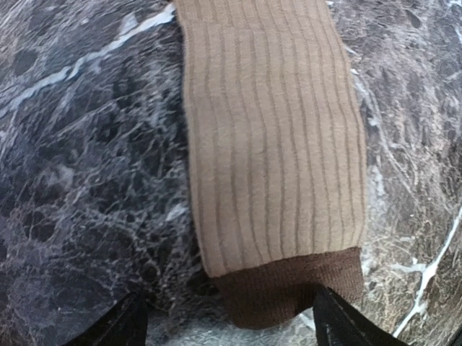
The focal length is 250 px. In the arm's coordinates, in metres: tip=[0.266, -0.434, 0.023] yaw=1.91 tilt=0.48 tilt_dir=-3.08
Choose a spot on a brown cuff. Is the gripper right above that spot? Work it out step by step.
Brown cuff: at (263, 295)
Spot straight below the gripper: (229, 300)
Gap right in the image ~ 0.013 m
Gap up in the image ~ 0.002 m
Image right, in the arm's axes = (cos(yaw), sin(yaw)) = (cos(1.91), sin(1.91)) = (-0.333, 0.943)
Image up, in the arm's axes = (-sin(yaw), cos(yaw)) = (-0.943, -0.333)
Move = gap right * image right + gap up * image up = 0.013 * (-0.333, 0.943) + 0.002 * (-0.943, -0.333) = (-0.006, 0.012) m
Goal = tip + move = (0.266, -0.434) + (-0.006, 0.012) = (0.260, -0.422) m
Length of the move = sqrt((-0.006)**2 + 0.012**2) = 0.013 m
Lined up (within 0.02 m)? 0.013 < 0.02, so yes
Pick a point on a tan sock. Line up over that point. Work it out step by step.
Tan sock: at (278, 145)
Spot straight below the gripper: (229, 300)
Gap right in the image ~ 0.021 m
Gap up in the image ~ 0.063 m
Image right, in the arm's axes = (cos(yaw), sin(yaw)) = (cos(1.91), sin(1.91)) = (-0.333, 0.943)
Image up, in the arm's axes = (-sin(yaw), cos(yaw)) = (-0.943, -0.333)
Move = gap right * image right + gap up * image up = 0.021 * (-0.333, 0.943) + 0.063 * (-0.943, -0.333) = (-0.066, -0.001) m
Goal = tip + move = (0.266, -0.434) + (-0.066, -0.001) = (0.200, -0.435) m
Length of the move = sqrt((-0.066)**2 + (-0.001)**2) = 0.066 m
Already lined up (within 0.02 m)? 0.066 >= 0.02, so no
